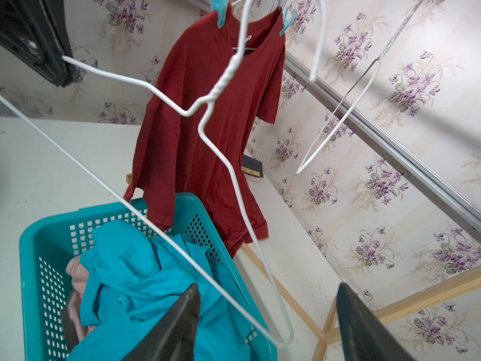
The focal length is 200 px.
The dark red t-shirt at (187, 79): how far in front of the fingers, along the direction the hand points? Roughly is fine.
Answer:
I'd say 26 cm.
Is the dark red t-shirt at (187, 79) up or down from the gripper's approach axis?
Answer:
It's up.
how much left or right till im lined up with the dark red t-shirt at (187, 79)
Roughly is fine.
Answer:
About 12 cm to the left, I think.
